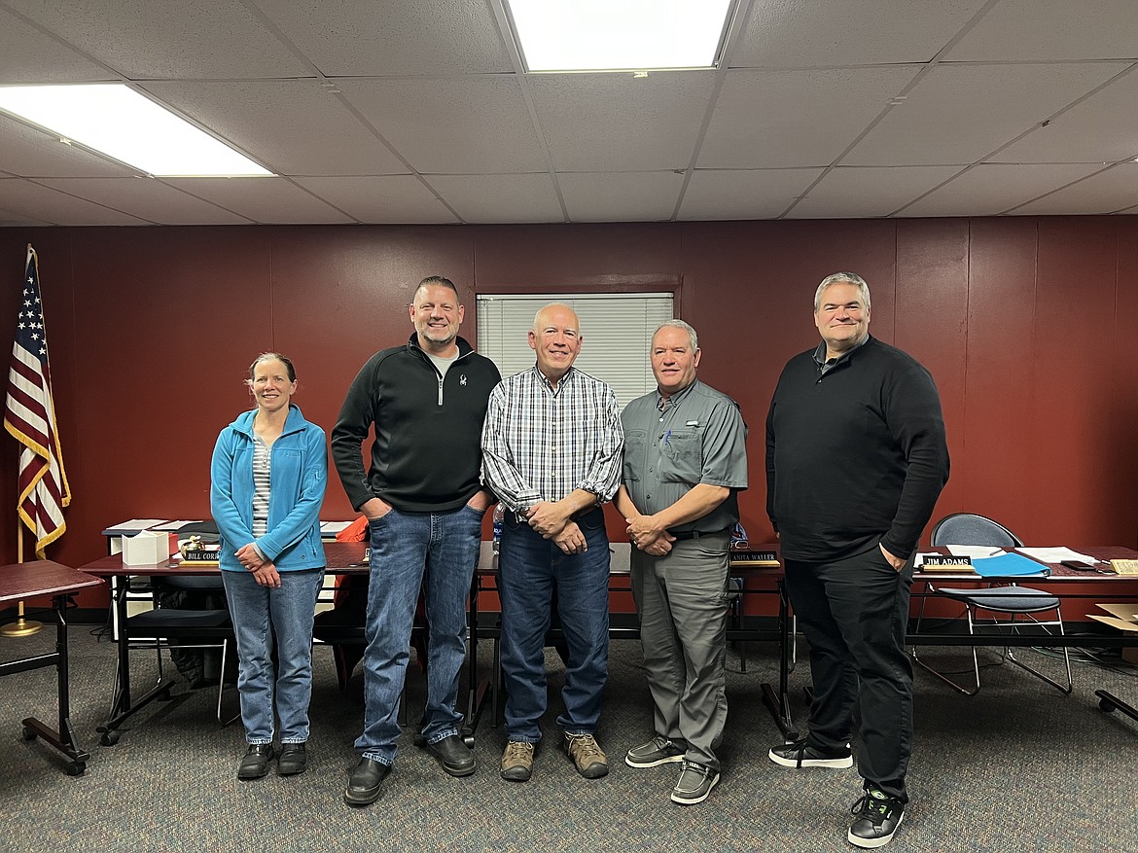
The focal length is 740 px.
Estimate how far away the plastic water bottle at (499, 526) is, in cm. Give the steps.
Edges: (499, 503), (496, 554)
Real size ~ 21.5 cm
Apparent size = sqrt((499 - 496)**2 + (554 - 503)**2) = 51 px
Distance = focal length * real size / apparent size = 740 * 21.5 / 51 = 312.0 cm
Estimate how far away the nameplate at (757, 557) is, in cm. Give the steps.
Edges: (729, 558), (777, 558)
Real size ~ 23.0 cm
Apparent size = 777 - 729 = 48 px
Distance = focal length * real size / apparent size = 740 * 23.0 / 48 = 354.6 cm
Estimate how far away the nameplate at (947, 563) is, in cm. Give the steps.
Edges: (920, 565), (972, 565)
Real size ~ 23.7 cm
Apparent size = 972 - 920 = 52 px
Distance = focal length * real size / apparent size = 740 * 23.7 / 52 = 337.3 cm
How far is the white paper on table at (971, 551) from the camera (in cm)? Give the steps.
Edges: (946, 549), (1004, 551)
Real size ~ 28.8 cm
Apparent size = sqrt((1004 - 946)**2 + (551 - 549)**2) = 58 px
Distance = focal length * real size / apparent size = 740 * 28.8 / 58 = 367.4 cm
